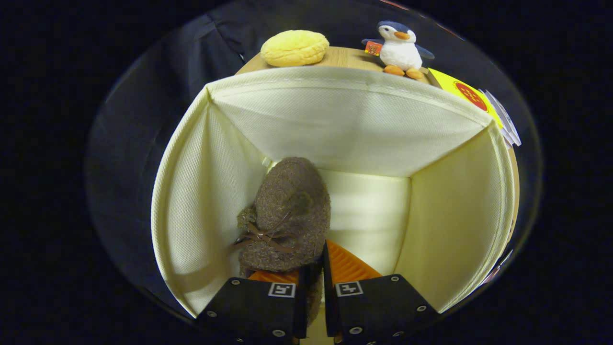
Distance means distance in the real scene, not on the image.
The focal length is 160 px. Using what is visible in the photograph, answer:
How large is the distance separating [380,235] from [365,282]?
143 mm

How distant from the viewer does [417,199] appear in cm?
16.6

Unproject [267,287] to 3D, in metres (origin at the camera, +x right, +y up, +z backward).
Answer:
(-0.023, -0.065, -0.061)

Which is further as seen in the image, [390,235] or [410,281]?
[390,235]

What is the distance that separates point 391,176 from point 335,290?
0.595 feet

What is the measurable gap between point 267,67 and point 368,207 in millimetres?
443

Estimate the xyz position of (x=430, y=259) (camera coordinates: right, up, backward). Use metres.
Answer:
(0.124, -0.097, -0.105)

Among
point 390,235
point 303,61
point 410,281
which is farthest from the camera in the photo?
point 303,61

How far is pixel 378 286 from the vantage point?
0.057 meters

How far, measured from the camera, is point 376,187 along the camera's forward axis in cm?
19.9

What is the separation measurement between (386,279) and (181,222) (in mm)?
125

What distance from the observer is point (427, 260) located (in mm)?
109

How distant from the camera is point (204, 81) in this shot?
47.5 centimetres

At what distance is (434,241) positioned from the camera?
11.1cm

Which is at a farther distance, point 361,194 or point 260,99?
point 361,194

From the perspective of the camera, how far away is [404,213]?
187mm

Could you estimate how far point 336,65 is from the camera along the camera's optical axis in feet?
0.966

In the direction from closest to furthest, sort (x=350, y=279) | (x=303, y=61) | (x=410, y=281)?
1. (x=350, y=279)
2. (x=410, y=281)
3. (x=303, y=61)

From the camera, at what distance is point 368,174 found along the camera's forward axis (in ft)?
0.656

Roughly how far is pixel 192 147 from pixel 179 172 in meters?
0.019

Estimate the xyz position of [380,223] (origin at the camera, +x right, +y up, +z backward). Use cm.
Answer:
(9.4, -6.9, -19.1)

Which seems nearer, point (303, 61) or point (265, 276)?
point (265, 276)

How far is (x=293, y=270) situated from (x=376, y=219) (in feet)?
0.474
